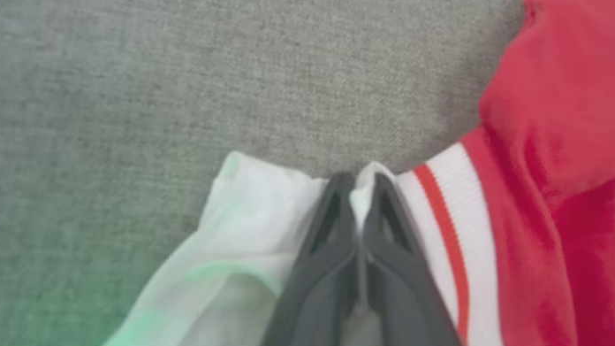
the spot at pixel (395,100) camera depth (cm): 10.9
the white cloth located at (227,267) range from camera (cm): 8.3
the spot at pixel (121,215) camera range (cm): 9.0
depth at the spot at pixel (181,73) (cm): 10.0
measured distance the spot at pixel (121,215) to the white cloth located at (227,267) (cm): 2.4
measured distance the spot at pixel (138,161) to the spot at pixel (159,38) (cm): 2.9
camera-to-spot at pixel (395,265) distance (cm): 7.4
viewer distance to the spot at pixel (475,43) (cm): 12.3
